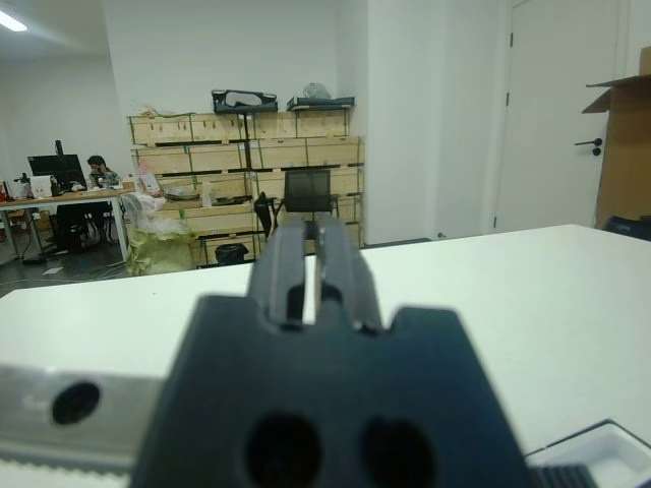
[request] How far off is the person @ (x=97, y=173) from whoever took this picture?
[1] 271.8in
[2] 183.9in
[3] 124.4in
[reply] 3
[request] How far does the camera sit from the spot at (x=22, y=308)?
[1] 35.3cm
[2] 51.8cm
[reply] 2
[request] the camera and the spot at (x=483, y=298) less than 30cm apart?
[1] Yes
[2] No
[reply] 2
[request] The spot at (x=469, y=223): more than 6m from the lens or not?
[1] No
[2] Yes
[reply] 1
